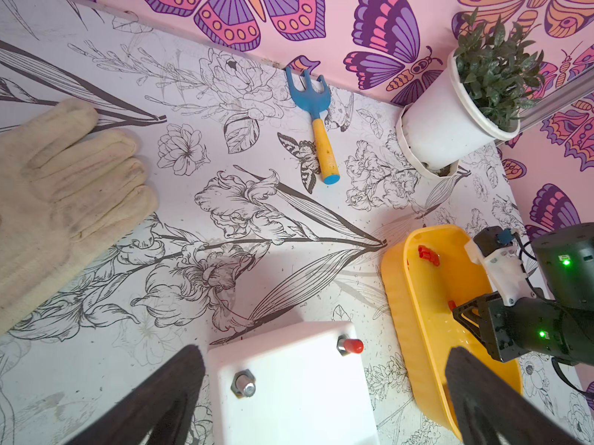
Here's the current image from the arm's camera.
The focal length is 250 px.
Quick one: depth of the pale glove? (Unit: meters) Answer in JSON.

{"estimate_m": 0.229}

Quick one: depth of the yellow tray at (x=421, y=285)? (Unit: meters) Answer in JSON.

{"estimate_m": 0.404}

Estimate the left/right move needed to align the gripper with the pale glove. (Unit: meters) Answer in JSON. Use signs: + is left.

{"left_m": 0.237}

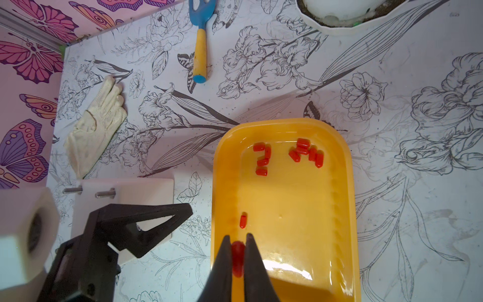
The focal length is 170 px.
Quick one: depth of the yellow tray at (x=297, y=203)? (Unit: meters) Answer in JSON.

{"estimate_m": 0.251}

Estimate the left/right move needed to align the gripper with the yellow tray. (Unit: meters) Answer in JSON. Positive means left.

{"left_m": -0.088}

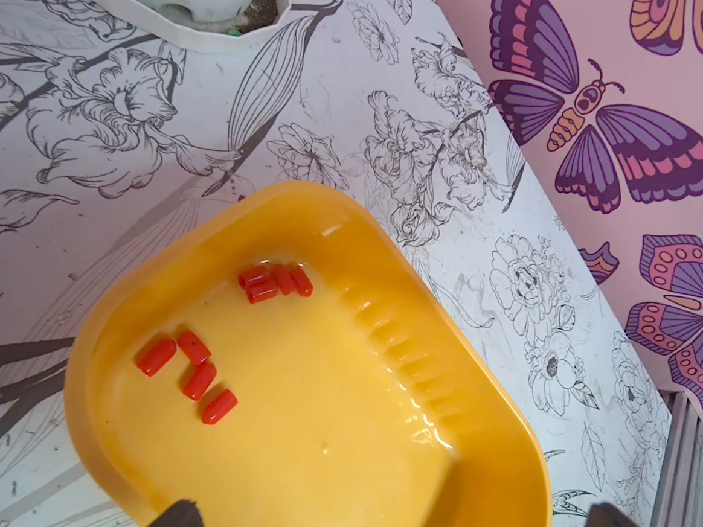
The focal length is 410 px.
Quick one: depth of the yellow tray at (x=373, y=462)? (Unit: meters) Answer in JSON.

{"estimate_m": 0.259}

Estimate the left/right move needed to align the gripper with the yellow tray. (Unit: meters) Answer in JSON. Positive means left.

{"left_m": 0.014}

